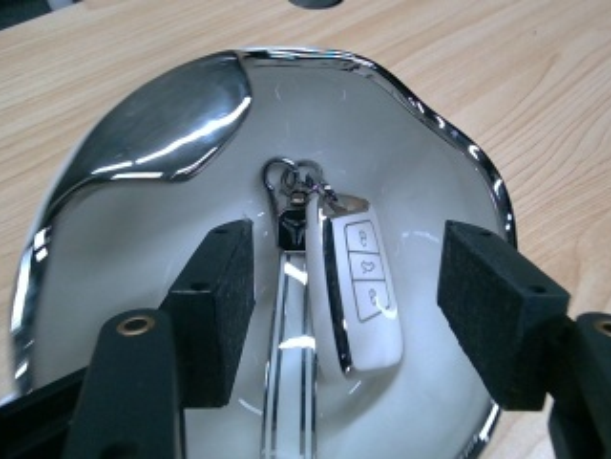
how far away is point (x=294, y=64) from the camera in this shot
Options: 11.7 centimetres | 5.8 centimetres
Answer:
11.7 centimetres
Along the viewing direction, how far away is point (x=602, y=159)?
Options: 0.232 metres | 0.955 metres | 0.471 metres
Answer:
0.232 metres
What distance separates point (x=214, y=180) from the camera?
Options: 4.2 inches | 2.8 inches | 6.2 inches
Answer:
6.2 inches
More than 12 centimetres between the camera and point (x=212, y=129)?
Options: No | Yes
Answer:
No
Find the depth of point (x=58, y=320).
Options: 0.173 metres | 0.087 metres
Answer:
0.087 metres
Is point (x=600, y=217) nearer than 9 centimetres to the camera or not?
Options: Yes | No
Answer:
No
